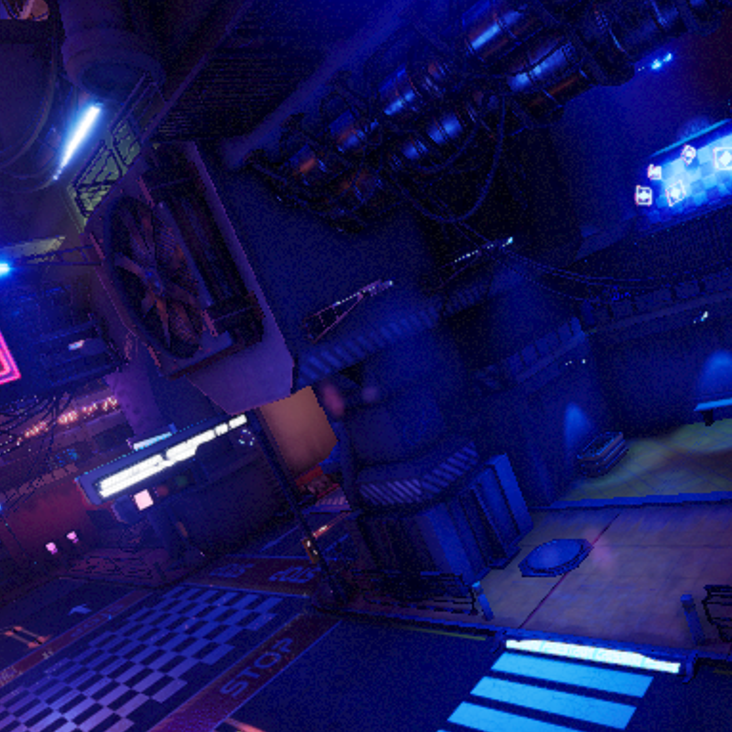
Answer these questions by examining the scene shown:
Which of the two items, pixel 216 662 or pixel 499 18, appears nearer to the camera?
pixel 499 18

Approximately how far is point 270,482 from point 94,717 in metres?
17.1

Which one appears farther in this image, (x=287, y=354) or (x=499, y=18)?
(x=287, y=354)

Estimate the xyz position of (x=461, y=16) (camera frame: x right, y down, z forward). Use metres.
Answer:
(1.65, -5.54, 10.85)

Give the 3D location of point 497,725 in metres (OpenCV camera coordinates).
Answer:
(2.63, 7.24, 11.10)

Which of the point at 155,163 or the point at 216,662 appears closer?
the point at 155,163

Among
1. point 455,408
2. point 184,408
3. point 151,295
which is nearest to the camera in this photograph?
point 151,295

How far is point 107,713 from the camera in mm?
19532

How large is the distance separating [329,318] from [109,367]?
2100cm

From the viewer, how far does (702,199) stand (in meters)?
25.3

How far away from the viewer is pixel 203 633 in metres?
22.8

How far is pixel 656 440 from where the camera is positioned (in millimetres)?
21630

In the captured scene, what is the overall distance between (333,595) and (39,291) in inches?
808

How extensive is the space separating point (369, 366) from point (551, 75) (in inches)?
325

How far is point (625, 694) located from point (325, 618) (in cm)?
1131

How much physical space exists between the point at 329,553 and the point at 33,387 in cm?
1582

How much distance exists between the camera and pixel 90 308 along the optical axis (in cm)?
3394

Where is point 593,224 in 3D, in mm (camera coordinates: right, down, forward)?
(9218, -5514, 24710)

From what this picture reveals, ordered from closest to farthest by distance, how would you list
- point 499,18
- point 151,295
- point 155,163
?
point 499,18 < point 155,163 < point 151,295

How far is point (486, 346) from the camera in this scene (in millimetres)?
22844

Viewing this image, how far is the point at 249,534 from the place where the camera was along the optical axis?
3388 centimetres

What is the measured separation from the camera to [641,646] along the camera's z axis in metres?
11.2

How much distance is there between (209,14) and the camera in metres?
20.2
